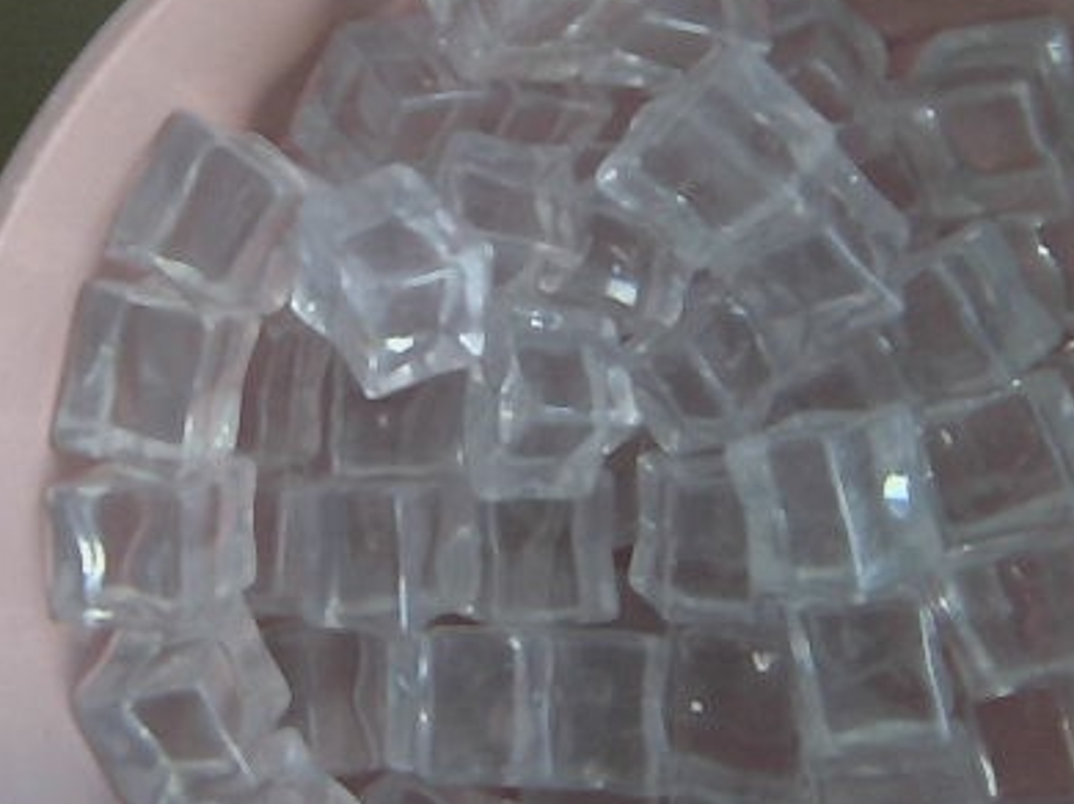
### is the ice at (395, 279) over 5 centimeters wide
No.

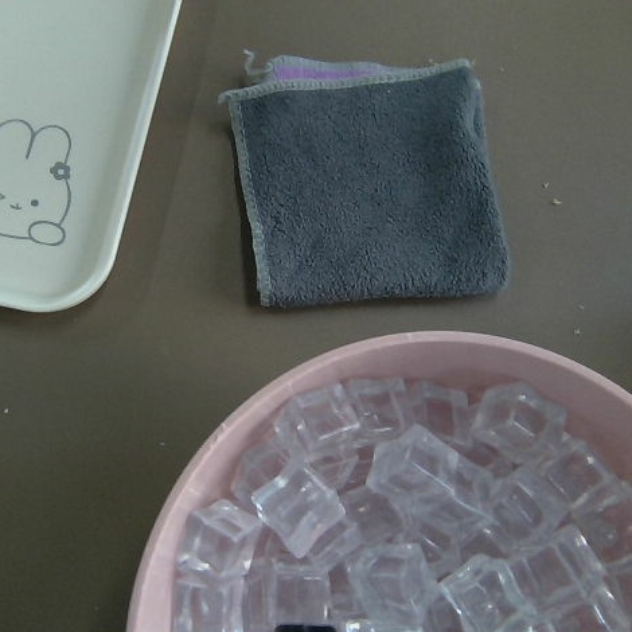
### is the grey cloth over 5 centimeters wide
Yes.

